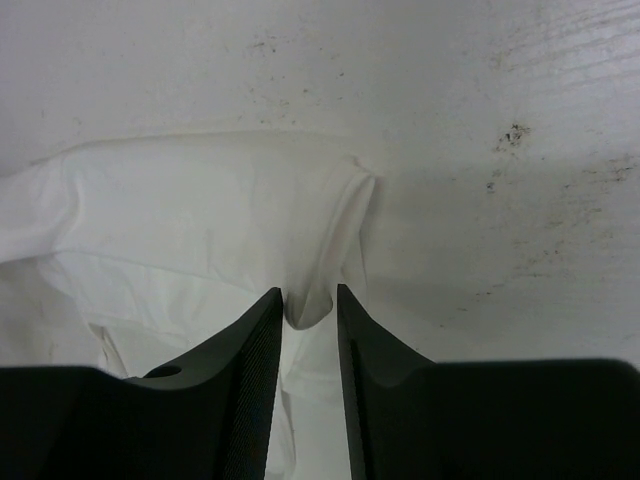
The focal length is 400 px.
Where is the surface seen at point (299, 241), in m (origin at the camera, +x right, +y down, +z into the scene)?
(-0.010, -0.001, 0.179)

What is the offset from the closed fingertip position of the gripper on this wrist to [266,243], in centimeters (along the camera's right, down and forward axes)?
(-2.2, -1.9, 4.5)

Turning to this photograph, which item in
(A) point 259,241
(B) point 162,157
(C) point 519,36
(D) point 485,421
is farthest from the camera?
(B) point 162,157

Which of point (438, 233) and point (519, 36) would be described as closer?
point (519, 36)

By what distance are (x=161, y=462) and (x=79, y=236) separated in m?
0.305

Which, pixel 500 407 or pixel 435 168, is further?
pixel 435 168

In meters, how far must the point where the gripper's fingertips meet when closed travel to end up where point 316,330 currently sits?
0.052

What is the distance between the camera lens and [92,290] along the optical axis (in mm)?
318

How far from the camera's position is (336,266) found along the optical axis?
0.169 m

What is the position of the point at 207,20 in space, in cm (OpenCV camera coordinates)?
(-5.6, -10.9, 19.1)

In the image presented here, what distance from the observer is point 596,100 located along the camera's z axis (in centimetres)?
11.7

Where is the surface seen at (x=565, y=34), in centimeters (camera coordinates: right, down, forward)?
(7.3, -6.3, 11.7)

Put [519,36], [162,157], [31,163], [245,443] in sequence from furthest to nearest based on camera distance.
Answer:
[31,163] > [162,157] > [519,36] > [245,443]

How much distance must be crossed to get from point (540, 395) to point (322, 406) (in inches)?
7.59

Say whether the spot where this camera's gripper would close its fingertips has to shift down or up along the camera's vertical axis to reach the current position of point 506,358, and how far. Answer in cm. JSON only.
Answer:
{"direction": "down", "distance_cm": 2.5}

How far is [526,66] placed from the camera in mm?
124

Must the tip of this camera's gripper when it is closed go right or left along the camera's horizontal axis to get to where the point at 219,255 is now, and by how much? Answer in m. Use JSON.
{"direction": "left", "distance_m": 0.051}

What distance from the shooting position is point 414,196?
15.5cm

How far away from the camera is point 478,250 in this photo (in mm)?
146

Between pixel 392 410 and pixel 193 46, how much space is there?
0.684 ft

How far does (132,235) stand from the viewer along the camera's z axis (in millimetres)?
263

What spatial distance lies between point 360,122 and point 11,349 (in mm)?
535

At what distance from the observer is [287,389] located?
0.220 m

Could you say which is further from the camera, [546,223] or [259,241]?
[259,241]

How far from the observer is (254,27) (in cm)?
17.7

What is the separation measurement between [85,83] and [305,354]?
22.9 centimetres

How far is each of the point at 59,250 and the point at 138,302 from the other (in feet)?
0.324
